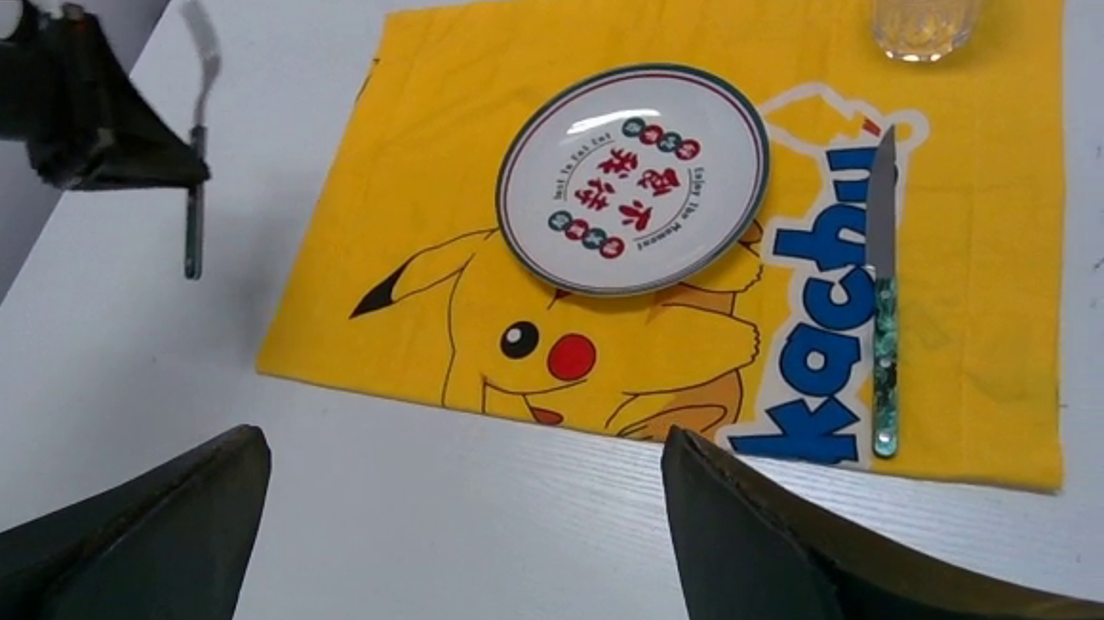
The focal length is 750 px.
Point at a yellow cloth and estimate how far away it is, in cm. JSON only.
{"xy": [400, 242], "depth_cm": 61.7}
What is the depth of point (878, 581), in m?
0.075
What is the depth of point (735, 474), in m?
0.115
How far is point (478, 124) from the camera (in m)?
0.635
